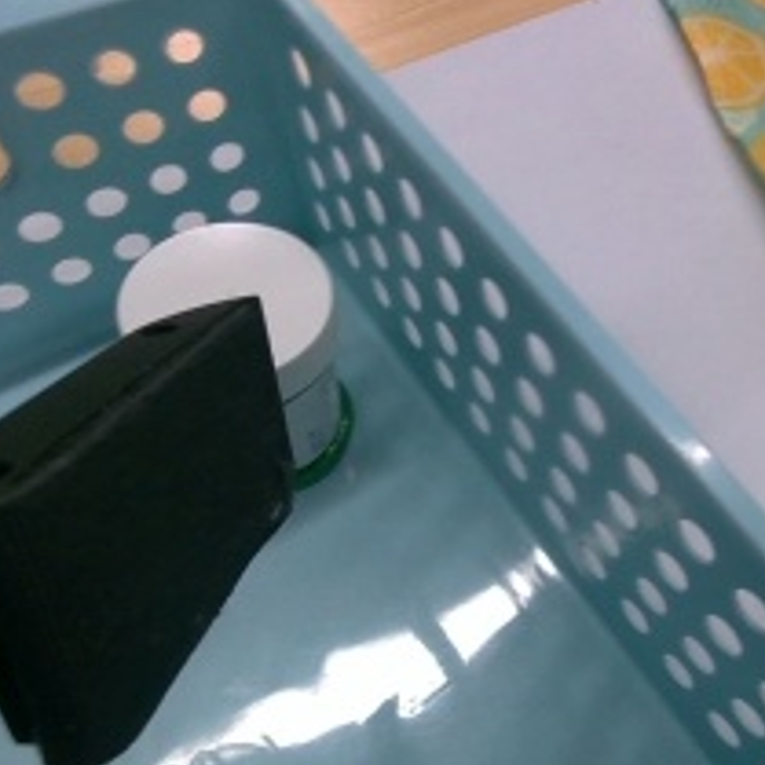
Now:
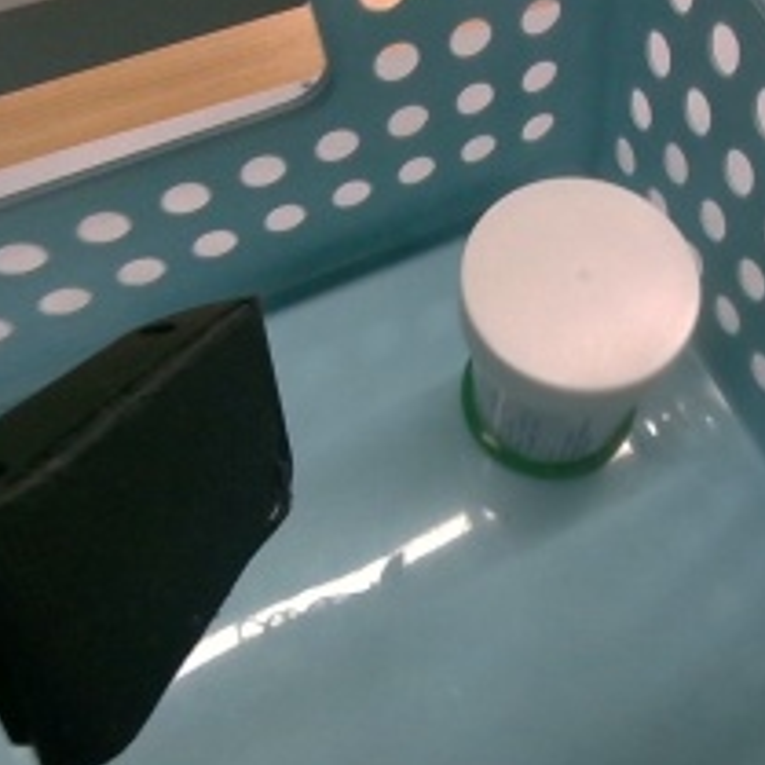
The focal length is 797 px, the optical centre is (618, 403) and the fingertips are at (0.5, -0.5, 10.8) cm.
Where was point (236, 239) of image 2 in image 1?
out of view
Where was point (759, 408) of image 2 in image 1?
[452, 405]
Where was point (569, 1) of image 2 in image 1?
[230, 92]
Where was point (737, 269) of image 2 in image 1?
[402, 288]
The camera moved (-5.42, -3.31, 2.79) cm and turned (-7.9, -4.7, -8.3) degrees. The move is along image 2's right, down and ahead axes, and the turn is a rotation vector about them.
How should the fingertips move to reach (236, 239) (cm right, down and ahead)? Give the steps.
Same point in image 1: out of view, so can't triangulate
Depth by eye ≈ 16.4 cm
Right of the camera = (x - centre x) * depth / focal length = (236 - 618) * 16.4 / 797 = -7.9 cm
Down from the camera = (y - centre y) * depth / focal length = (239 - 403) * 16.4 / 797 = -3.4 cm
From the fingertips = (right, down, depth) - fingertips = (-7.9, -3.4, 16.4) - (0.5, -0.5, 10.8) = (-8.4, -2.9, 5.6) cm
Between the fingers? no
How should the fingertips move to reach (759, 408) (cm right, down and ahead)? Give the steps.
Same point in image 1: (452, 405)
Lens distortion: small
Without the rotation = (452, 405) rotated by (7.9, 4.7, 8.3) degrees = (527, 276)
Shift in x = 527 - 759 = -232 px
Pixels from centre = 527 - 618 = -91 px
Depth = (focal length * move right - pixels from centre * move ahead) / shift = (797 * (-5.42) - (-91) * 2.79) / (-232) = (-4319.74 - (-253.89)) / (-232) = -4065.85 / (-232) = 17.5 cm
Right of the camera = (x - centre x) * depth / focal length = (759 - 618) * 17.5 / 797 = 3.1 cm
Down from the camera = (y - centre y) * depth / focal length = (408 - 403) * 17.5 / 797 = 0.1 cm
From the fingertips = (right, down, depth) - fingertips = (3.1, 0.1, 17.5) - (0.5, -0.5, 10.8) = (2.6, 0.6, 6.7) cm
Between the fingers? no
